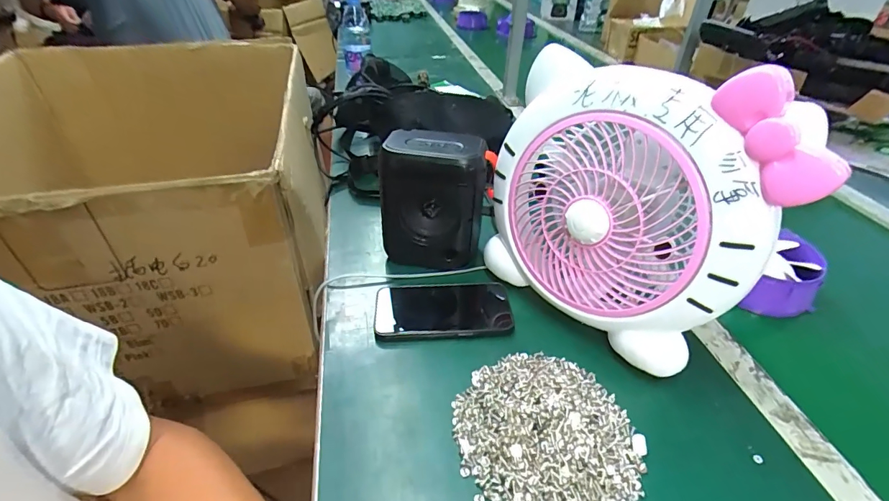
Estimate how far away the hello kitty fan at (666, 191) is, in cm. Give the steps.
Edges: (788, 71), (609, 344)
Real size ≈ 30.6 cm
Size in pixels = √((788 − 609)² + (344 − 71)²) = 326 px
Focal length ≈ 420 px
Distance = focal length × real size ÷ size in pixels = 420 × 30.6 ÷ 326 = 39.4 cm
